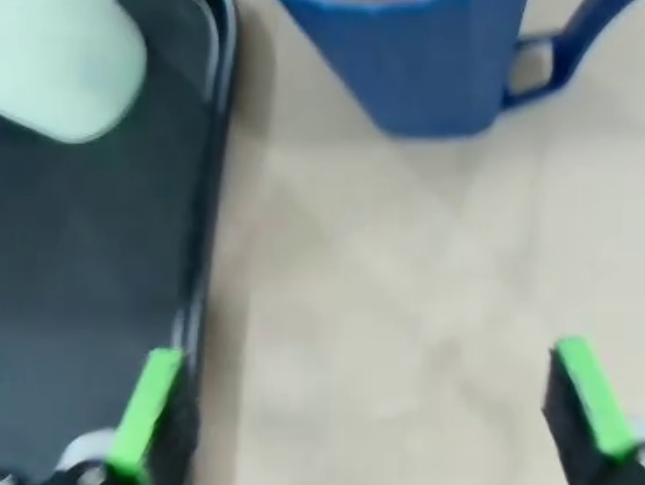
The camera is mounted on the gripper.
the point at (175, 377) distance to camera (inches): 5.2
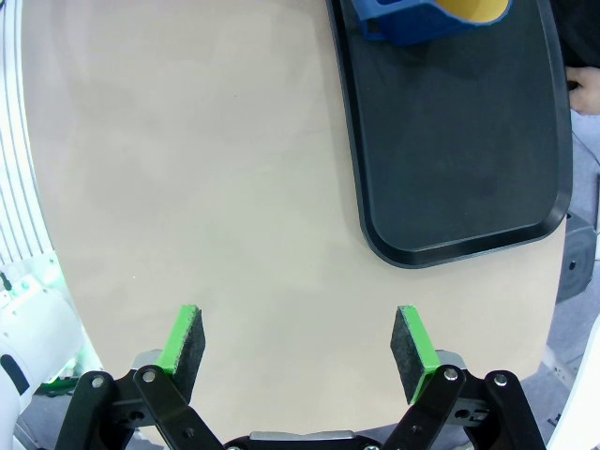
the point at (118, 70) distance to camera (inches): 10.3
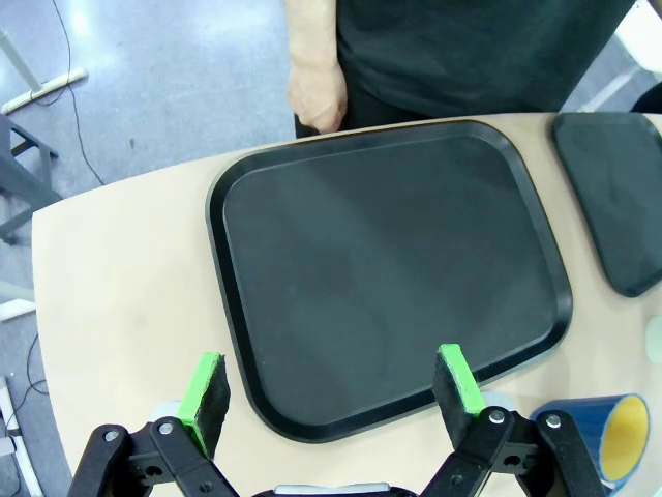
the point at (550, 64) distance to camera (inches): 14.0
